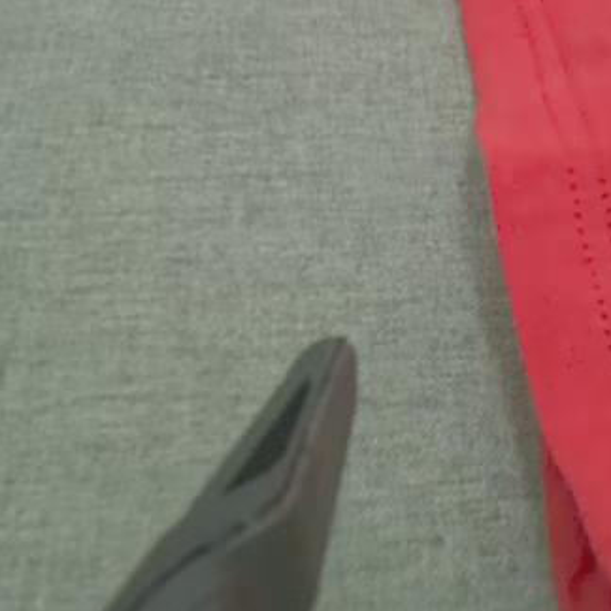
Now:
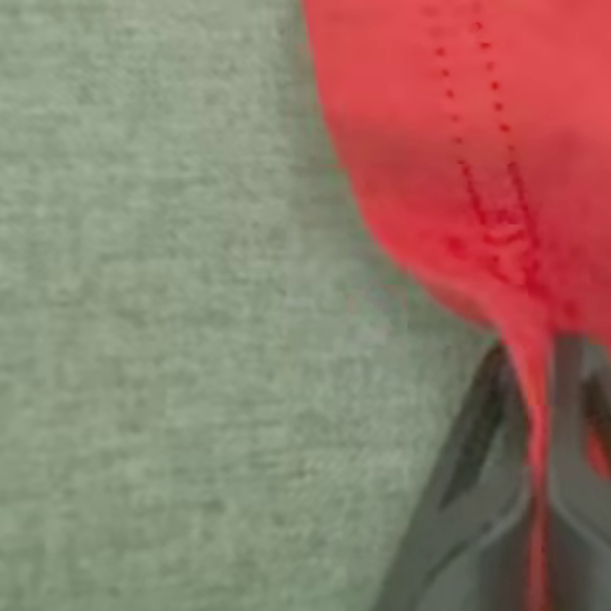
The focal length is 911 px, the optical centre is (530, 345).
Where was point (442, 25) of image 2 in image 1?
[584, 178]
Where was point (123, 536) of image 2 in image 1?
[377, 564]
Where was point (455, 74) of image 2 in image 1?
[596, 216]
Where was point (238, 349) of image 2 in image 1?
[448, 427]
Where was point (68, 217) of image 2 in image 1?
[318, 332]
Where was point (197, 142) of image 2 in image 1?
[405, 273]
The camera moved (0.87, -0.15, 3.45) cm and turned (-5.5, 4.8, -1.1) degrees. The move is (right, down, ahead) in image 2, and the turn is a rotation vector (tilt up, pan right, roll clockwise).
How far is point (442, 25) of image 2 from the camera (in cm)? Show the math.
In image 1: (584, 178)
Lens distortion: small
With the camera's turn undone = (584, 178) rotated by (5.5, -4.8, 1.1) degrees = (512, 86)
Disparity in x = 512 - 442 = 70 px
Pixels from centre = 512 - 530 = -18 px
Depth = (focal length × move right - pixels from centre × move ahead) / disparity = (911 × 0.87 - (-18) × 3.45) / 70 = (792.57 - (-62.1)) / 70 = 854.67 / 70 = 12.2 cm
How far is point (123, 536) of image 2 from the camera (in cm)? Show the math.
In image 1: (377, 564)
Lens distortion: small
With the camera's turn undone = (377, 564) rotated by (5.5, -4.8, 1.1) degrees = (297, 473)
Disparity in x = 297 - 123 = 174 px
Pixels from centre = 297 - 530 = -233 px
Depth = (focal length × move right - pixels from centre × move ahead) / disparity = (911 × 0.87 - (-233) × 3.45) / 174 = (792.57 - (-803.85)) / 174 = 1596.42 / 174 = 9.2 cm
